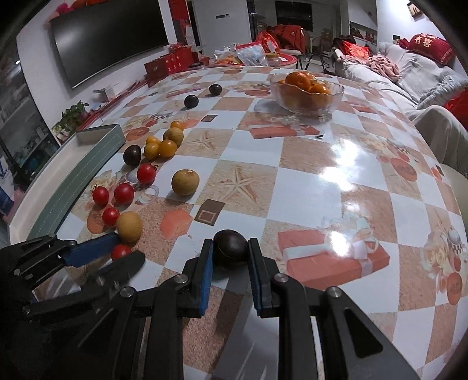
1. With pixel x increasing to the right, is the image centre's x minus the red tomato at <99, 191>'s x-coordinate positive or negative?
Positive
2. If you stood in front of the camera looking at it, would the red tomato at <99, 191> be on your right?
Yes
